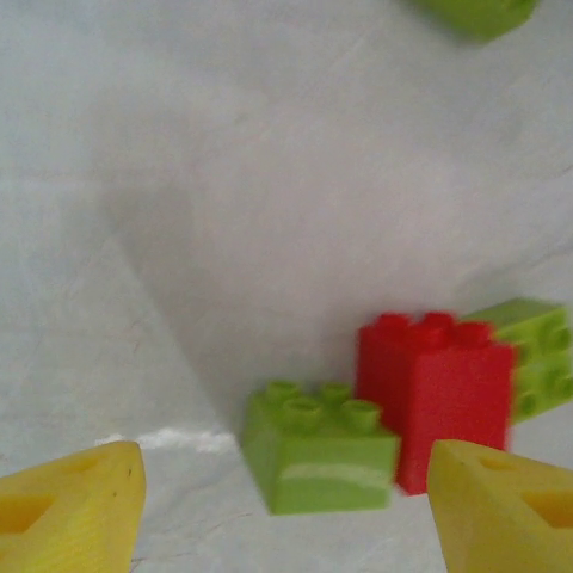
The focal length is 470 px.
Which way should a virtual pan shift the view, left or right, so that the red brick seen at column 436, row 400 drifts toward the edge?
left
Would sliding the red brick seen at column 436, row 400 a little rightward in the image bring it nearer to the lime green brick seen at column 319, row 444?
no
